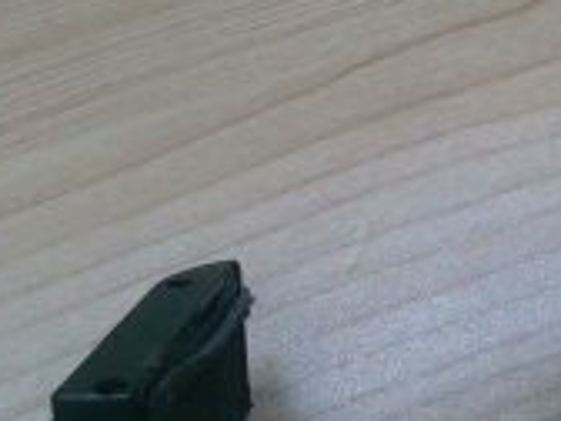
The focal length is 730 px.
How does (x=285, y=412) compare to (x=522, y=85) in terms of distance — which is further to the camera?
(x=522, y=85)

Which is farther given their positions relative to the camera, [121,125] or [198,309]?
[121,125]

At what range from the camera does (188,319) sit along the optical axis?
0.08 metres

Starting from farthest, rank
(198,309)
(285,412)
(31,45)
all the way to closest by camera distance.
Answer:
1. (31,45)
2. (285,412)
3. (198,309)

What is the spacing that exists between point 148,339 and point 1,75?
0.318ft

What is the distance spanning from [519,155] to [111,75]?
0.08m

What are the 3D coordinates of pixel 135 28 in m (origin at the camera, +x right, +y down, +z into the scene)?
(-0.028, -0.037, 0.157)

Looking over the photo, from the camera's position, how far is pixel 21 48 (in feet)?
0.52

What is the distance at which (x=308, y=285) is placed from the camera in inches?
4.77

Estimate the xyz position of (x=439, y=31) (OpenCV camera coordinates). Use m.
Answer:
(0.033, -0.037, 0.149)

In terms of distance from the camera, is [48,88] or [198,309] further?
[48,88]

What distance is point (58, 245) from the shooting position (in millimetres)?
131

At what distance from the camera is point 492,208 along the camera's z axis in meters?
0.13

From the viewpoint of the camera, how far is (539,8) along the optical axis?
15.1 centimetres

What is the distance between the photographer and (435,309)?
0.12 metres

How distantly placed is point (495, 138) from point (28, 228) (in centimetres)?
8.5

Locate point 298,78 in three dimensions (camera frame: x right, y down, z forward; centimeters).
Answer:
(0.4, -2.6, 14.6)

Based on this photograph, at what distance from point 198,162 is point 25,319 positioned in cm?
4.0

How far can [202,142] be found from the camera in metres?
0.14

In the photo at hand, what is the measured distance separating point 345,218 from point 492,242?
0.085ft

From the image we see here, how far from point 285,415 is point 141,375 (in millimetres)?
48

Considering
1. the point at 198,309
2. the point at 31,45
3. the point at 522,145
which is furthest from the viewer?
the point at 31,45

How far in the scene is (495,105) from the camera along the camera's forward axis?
0.14m
